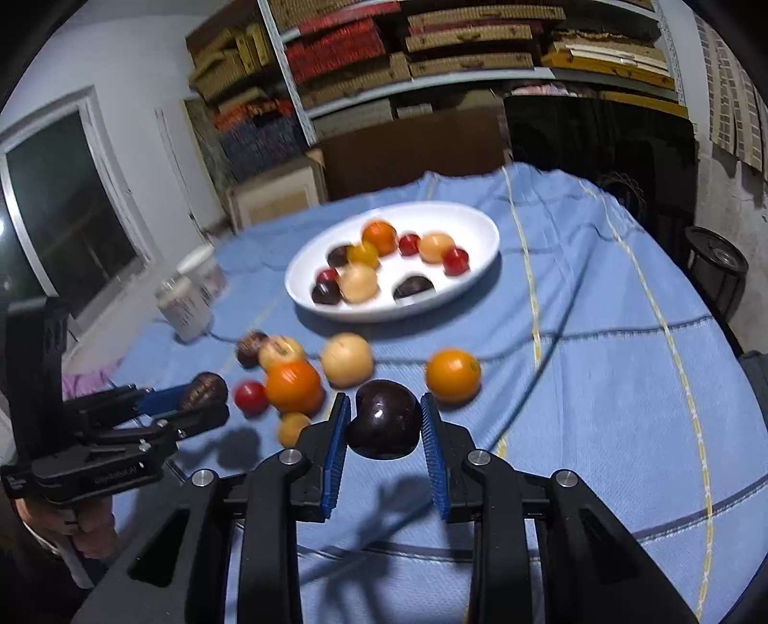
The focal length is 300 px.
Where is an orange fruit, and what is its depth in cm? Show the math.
Location: (452, 375)
Edges: (425, 377), (482, 377)
Span in the image = 482 - 425 = 57 px
Physical span: about 3.8 cm
Distance from the camera = focal length * physical span / span in the image = 300 * 3.8 / 57 = 20.0 cm
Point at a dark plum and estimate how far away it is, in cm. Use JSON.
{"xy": [384, 419], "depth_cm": 10.6}
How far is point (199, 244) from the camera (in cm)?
135.7
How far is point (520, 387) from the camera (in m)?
0.180
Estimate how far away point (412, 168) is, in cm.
118.5
